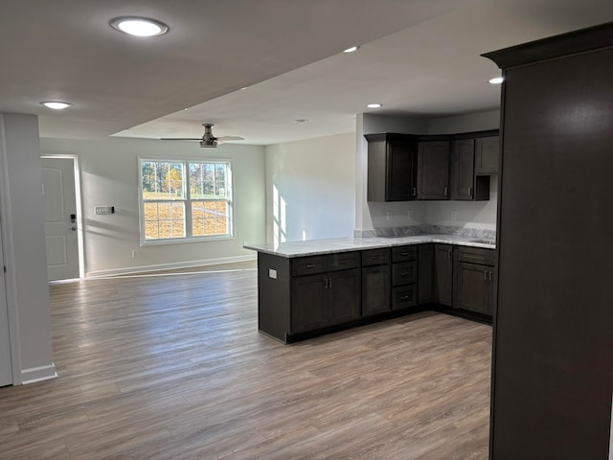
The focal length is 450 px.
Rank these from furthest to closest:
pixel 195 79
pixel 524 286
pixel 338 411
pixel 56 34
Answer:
pixel 338 411
pixel 195 79
pixel 524 286
pixel 56 34

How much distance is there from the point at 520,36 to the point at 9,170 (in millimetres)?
3666

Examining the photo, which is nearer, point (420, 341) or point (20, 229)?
point (20, 229)

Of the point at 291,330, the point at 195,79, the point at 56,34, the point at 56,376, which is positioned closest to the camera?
the point at 56,34

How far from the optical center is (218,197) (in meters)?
9.16

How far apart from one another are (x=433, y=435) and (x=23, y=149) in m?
3.58

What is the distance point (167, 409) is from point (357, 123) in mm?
3867

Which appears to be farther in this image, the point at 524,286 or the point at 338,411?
the point at 338,411

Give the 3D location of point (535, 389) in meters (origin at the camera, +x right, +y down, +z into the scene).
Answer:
(1.06, 0.74, 2.07)

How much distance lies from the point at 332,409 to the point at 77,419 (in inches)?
67.3

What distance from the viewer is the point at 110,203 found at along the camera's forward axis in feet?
25.6

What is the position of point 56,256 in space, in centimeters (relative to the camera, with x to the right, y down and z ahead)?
(-411, 43, 734)

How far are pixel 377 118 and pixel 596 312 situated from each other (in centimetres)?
408

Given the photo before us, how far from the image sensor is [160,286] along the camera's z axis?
23.2ft

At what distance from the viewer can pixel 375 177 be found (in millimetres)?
5398

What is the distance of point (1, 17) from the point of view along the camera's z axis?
1.51 meters

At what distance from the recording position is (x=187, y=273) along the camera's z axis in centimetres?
807

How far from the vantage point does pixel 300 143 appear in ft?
28.2

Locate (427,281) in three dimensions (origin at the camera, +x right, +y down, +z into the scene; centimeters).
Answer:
(147, 62, 541)

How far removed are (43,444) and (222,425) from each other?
3.47 feet

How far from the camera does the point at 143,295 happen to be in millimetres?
6434

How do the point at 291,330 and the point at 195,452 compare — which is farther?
the point at 291,330

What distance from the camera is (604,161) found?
177 cm
